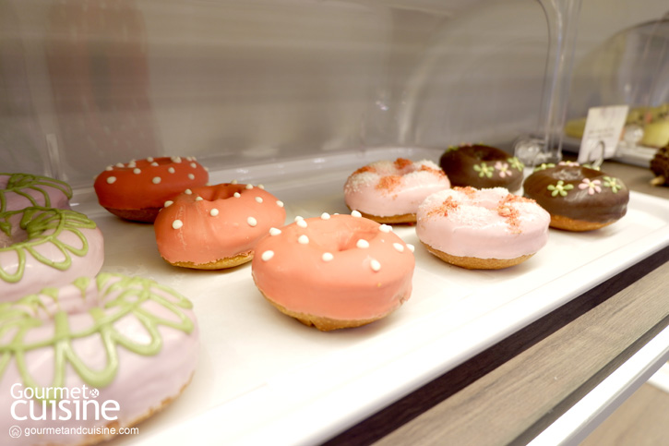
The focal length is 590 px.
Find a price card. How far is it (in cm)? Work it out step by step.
Location: (602, 133)
Opposite edges: (586, 162), (616, 105)
Span in pixels = √((616 - 586)² + (162 - 105)²) = 64 px
Real span ≈ 7.0 cm
Distance from the camera = focal length × real span / span in pixels = 590 × 7.0 / 64 = 64.5 cm
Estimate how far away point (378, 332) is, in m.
0.314
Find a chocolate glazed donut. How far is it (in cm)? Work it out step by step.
Location: (578, 196)
Opposite edges: (524, 183), (627, 208)
Span in pixels = √((627 - 524)² + (208 - 183)²) = 106 px
Real span ≈ 7.8 cm
Distance from the camera = focal length × real span / span in pixels = 590 × 7.8 / 106 = 43.4 cm
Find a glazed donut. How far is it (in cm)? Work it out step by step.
Location: (334, 270)
Opposite edges: (251, 268), (412, 273)
Span in pixels = √((412 - 251)² + (273 - 268)²) = 161 px
Real span ≈ 8.4 cm
Distance from the camera = focal length × real span / span in pixels = 590 × 8.4 / 161 = 30.8 cm
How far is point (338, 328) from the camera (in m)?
0.313
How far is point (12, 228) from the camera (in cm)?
33.2
